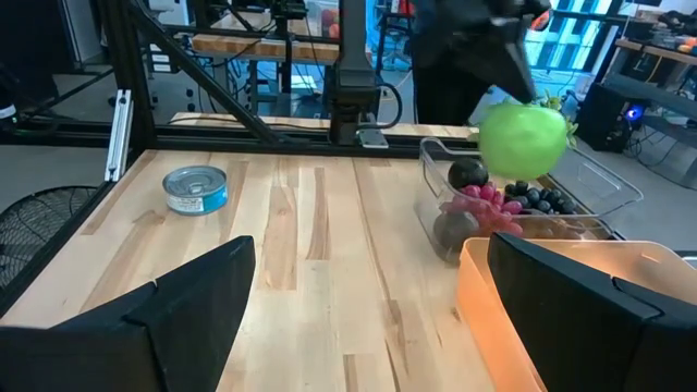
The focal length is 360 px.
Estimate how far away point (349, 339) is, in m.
0.345
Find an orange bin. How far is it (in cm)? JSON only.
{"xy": [639, 261], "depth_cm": 42.3}
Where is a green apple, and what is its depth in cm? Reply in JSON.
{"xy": [521, 129], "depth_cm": 32.4}
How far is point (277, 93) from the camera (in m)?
3.112
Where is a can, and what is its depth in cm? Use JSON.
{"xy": [194, 184], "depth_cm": 49.3}
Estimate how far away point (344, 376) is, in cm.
31.4
